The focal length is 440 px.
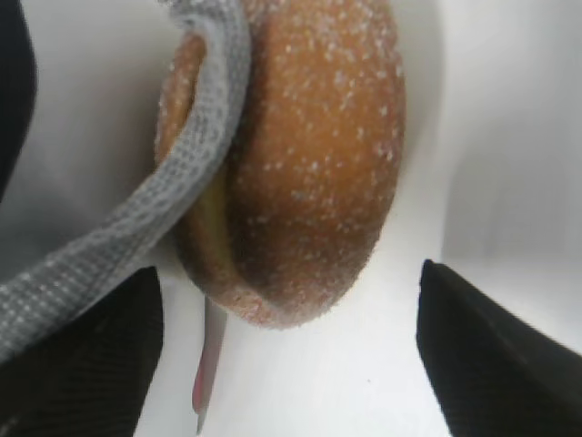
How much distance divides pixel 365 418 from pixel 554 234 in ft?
0.319

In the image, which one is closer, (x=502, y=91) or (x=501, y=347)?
(x=501, y=347)

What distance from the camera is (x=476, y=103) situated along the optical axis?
134 millimetres

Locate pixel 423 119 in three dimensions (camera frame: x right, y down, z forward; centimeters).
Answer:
(4.1, -2.6, 14.2)

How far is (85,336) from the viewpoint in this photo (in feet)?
0.274

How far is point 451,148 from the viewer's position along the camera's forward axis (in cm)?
14.0

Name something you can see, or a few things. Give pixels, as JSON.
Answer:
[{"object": "grey handle", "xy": [136, 228]}]

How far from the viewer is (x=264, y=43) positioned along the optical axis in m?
0.094

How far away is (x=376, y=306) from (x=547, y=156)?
0.244ft

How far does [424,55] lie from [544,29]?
1.27 inches

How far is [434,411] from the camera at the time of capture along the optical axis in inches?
6.13

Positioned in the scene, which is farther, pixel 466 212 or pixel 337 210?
pixel 466 212

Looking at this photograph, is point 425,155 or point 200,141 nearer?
point 200,141

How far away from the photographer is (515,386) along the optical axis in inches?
2.90

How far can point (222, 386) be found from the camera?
0.694 feet

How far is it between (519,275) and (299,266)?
73 millimetres

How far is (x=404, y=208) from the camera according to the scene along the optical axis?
0.150 metres

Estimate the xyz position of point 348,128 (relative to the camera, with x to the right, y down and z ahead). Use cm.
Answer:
(1.2, -1.6, 9.8)
